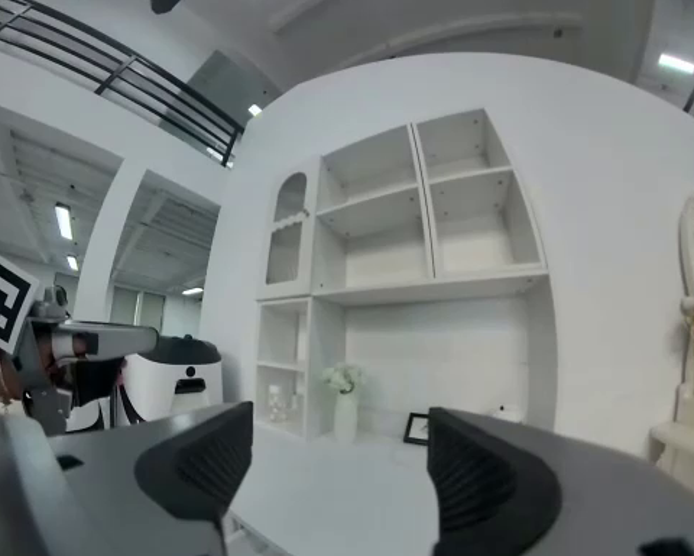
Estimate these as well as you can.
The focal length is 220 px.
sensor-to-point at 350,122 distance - 128 centimetres.
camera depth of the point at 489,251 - 72 centimetres.
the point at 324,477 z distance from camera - 41 centimetres.
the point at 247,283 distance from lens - 134 centimetres.
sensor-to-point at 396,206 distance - 76 centimetres.
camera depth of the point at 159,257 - 318 centimetres.
